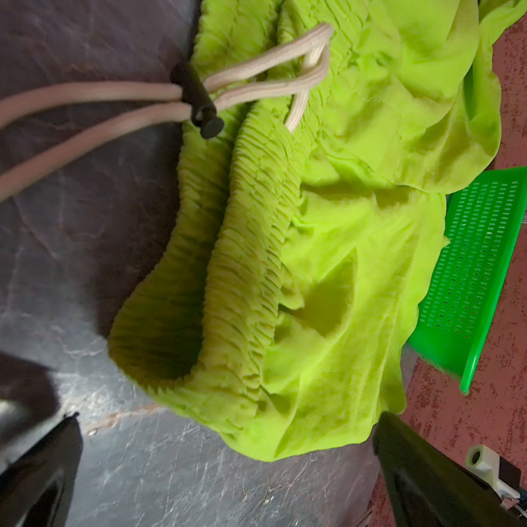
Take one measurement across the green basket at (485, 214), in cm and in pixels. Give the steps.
Actual size ≈ 31.8 cm
Opposite edges: (439, 368), (498, 170)
Size in the image = √((498 - 439)² + (368 - 170)²) = 207 px
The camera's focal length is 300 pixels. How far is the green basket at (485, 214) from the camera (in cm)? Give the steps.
Distance = focal length · actual size / size in the image = 300 · 31.8 / 207 = 46.1 cm
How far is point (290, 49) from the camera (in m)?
0.109
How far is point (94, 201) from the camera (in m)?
0.095
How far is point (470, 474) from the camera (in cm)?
36.2
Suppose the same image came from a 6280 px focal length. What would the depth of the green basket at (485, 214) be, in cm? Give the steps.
Distance = focal length · actual size / size in the image = 6280 · 31.8 / 207 = 964.8 cm
